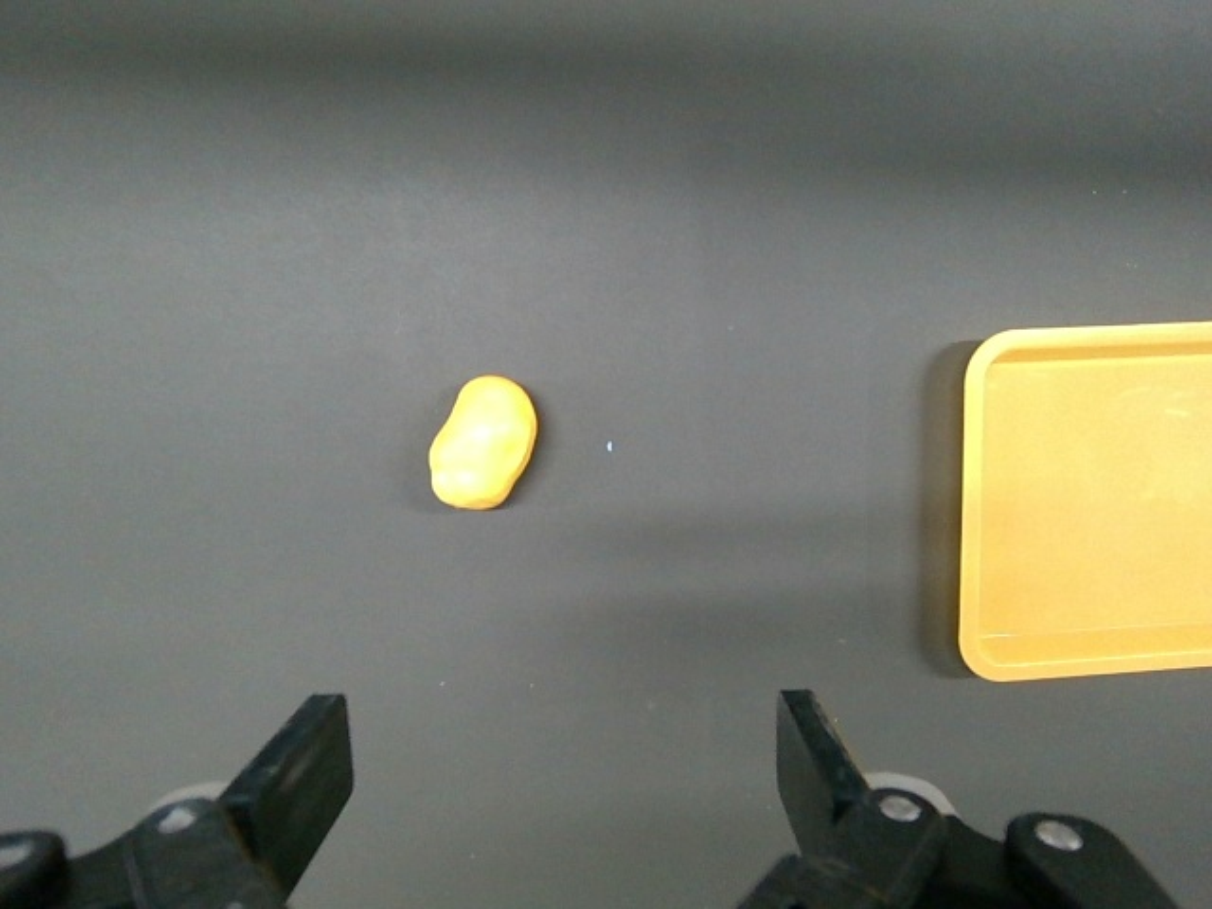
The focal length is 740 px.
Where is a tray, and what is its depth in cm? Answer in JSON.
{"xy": [1087, 421], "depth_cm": 55.7}
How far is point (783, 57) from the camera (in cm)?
51.6
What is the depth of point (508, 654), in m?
0.553
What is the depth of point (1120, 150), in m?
0.539
